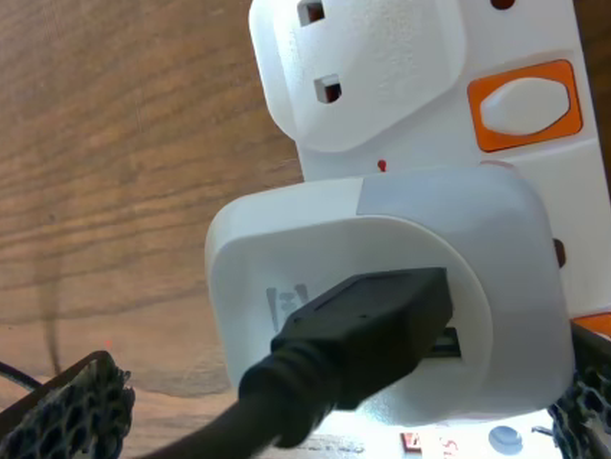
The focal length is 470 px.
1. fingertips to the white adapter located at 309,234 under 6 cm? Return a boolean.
true
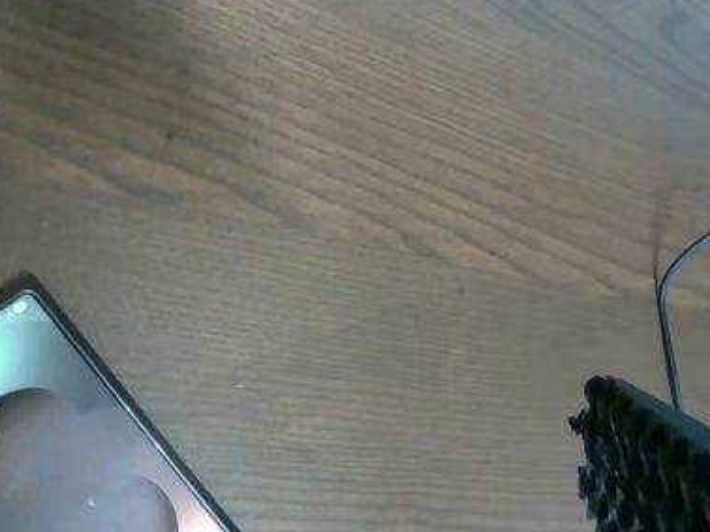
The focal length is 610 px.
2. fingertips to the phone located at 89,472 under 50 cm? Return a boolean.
true
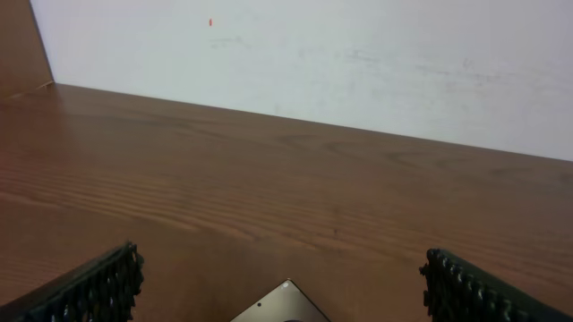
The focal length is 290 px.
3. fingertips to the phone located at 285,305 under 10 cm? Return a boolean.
false
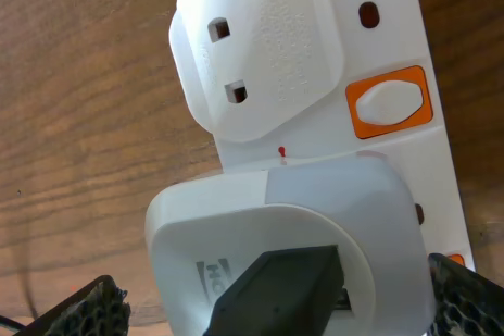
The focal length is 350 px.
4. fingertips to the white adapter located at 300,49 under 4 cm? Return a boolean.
false
